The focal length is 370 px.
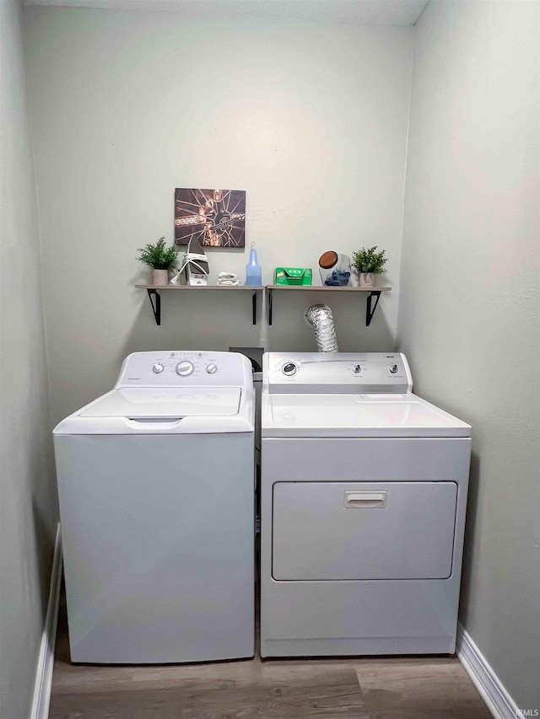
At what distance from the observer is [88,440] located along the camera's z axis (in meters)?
1.09

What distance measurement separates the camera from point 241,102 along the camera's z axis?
5.56 feet

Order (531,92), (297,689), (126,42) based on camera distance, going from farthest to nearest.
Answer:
(126,42) → (297,689) → (531,92)

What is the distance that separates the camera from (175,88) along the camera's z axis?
167 cm

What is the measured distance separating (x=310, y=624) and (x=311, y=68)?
2288mm

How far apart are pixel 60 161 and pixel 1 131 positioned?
0.51 meters

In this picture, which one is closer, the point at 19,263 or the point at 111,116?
the point at 19,263

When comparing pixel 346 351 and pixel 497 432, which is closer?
pixel 497 432

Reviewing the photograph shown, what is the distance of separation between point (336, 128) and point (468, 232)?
2.94 feet

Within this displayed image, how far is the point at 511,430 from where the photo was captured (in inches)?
41.4

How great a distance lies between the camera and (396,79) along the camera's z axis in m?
1.73

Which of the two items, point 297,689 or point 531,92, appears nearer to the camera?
point 531,92

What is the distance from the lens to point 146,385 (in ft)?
5.04

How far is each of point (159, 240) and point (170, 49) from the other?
0.84 m

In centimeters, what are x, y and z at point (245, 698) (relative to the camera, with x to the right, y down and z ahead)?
(-8, 105, 113)

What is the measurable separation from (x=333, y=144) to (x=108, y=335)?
4.70ft

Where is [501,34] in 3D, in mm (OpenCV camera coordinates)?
(692, -971, 1092)

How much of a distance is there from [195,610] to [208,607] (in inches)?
1.8

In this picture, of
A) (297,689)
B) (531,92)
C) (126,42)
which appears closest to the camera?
(531,92)

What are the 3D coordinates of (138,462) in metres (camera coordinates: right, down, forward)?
(-0.40, 0.31, 1.11)

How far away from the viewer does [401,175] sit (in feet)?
5.89

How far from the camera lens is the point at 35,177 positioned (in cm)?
166

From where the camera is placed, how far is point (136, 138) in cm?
169
